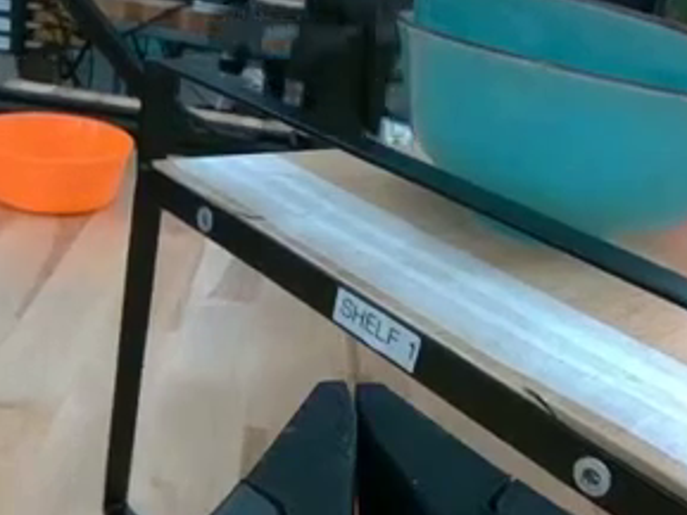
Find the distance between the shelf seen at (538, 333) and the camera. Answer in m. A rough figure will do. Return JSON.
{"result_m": 0.18}
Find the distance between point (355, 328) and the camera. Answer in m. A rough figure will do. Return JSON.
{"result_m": 0.19}
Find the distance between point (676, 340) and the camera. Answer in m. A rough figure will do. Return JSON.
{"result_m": 0.19}
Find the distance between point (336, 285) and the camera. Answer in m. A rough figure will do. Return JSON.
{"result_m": 0.19}
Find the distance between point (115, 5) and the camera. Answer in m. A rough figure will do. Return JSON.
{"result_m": 1.75}
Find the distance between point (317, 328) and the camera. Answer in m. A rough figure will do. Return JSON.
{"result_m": 0.47}
